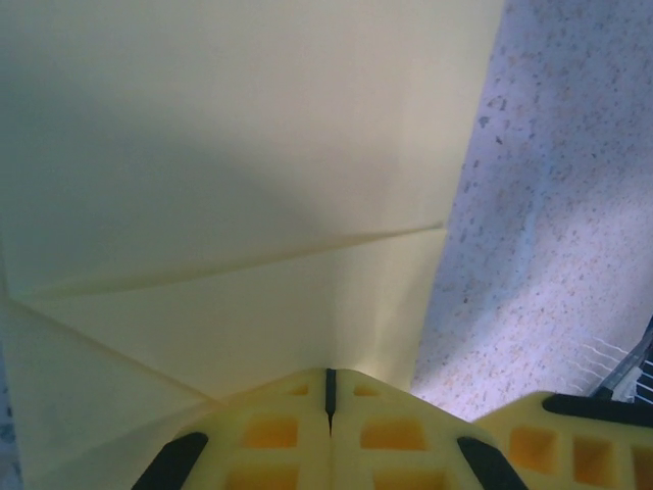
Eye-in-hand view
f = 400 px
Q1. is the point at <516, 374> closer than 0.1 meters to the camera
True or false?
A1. false

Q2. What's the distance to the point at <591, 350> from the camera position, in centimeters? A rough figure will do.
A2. Somewhere near 31 centimeters.

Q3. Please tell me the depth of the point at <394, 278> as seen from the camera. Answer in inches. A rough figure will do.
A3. Roughly 4 inches from the viewpoint.

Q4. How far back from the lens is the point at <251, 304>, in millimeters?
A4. The camera is 78 millimeters from the point at <251, 304>.

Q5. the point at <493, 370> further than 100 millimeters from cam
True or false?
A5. true

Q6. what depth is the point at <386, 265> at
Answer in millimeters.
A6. The depth is 101 millimeters.

